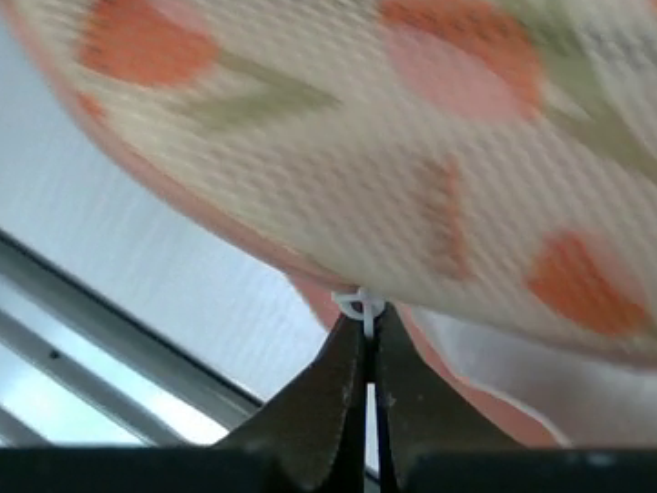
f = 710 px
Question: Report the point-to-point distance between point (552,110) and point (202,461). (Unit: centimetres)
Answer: 9.8

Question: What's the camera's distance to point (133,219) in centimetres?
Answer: 22.9

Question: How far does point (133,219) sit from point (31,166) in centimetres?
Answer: 4.2

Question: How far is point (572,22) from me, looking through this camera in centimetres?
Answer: 11.6

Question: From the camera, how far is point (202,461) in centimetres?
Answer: 3.5

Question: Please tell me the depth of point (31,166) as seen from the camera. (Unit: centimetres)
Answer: 24.0

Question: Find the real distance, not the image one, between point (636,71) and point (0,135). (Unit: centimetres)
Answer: 20.6

